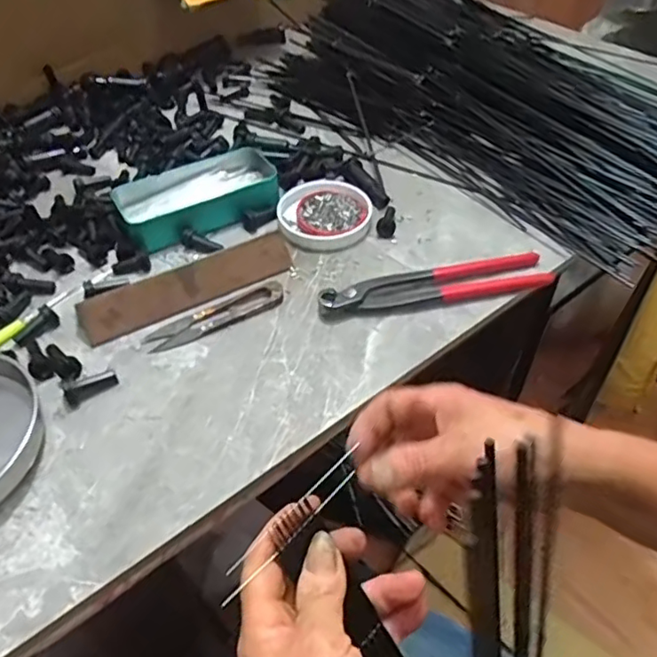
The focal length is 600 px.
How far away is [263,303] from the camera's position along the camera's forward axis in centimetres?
50.6

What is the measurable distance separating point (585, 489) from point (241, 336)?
0.278 meters

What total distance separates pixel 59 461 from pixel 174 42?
0.727 m

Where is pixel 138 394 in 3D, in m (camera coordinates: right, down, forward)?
(-0.143, 0.050, 0.451)

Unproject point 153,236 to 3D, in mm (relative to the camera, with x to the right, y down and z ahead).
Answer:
(-164, -86, 559)

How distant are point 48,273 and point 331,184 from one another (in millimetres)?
280

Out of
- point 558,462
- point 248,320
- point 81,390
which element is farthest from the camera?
point 248,320

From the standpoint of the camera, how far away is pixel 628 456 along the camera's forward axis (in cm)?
31.9

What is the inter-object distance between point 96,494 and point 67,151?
0.440m

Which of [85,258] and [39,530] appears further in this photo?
[85,258]

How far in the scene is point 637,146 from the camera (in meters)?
0.581

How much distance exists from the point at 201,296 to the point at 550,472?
31.5cm

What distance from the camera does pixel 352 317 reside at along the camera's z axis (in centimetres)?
49.3

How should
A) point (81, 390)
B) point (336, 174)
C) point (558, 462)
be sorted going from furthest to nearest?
point (336, 174) > point (81, 390) > point (558, 462)

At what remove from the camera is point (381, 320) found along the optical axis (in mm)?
490

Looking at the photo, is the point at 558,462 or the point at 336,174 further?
the point at 336,174

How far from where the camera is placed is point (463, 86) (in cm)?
67.8

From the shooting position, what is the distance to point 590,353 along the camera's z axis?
140.5cm

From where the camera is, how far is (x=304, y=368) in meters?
0.460

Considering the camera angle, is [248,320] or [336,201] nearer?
[248,320]

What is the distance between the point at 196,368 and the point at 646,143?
475 mm

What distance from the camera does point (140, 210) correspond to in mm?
588

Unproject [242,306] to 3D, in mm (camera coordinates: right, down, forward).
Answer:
(-72, -18, 504)
